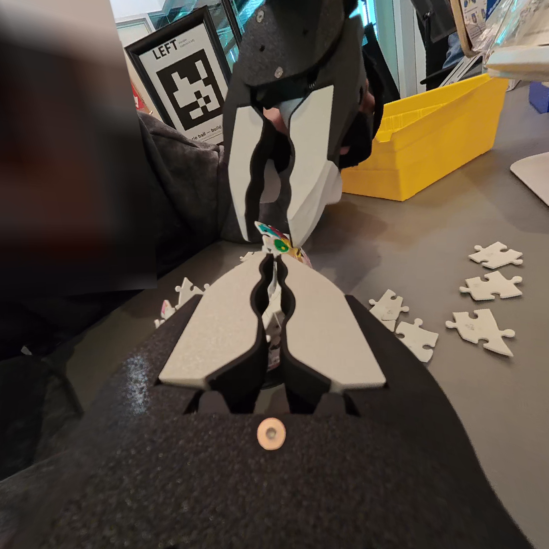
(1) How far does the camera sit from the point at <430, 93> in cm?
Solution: Depth: 41.7 cm.
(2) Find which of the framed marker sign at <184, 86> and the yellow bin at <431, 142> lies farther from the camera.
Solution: Looks like the framed marker sign.
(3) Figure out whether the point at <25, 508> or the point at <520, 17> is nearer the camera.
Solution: It looks like the point at <25, 508> is nearer.
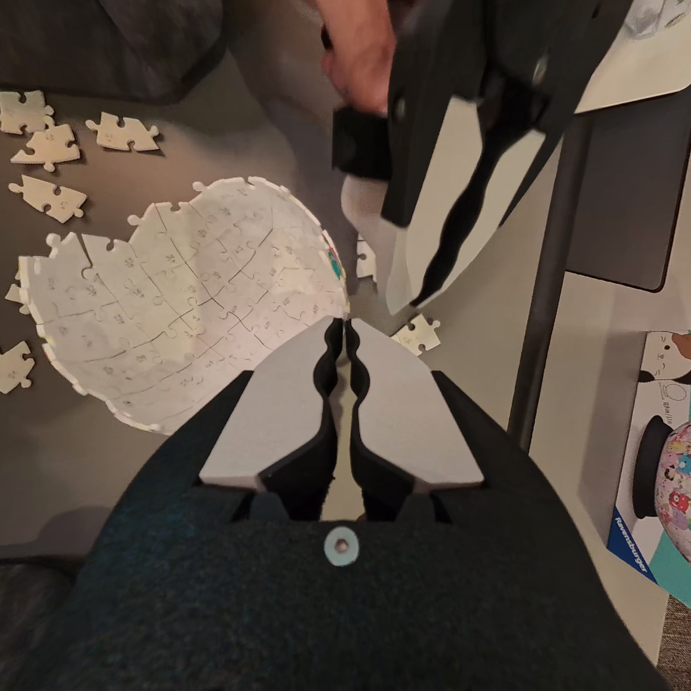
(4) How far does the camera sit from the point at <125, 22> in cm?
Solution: Depth: 18.6 cm.
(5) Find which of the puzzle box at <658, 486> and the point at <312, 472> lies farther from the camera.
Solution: Looks like the puzzle box at <658, 486>.
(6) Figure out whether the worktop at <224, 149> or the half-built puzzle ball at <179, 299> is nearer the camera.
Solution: It looks like the half-built puzzle ball is nearer.
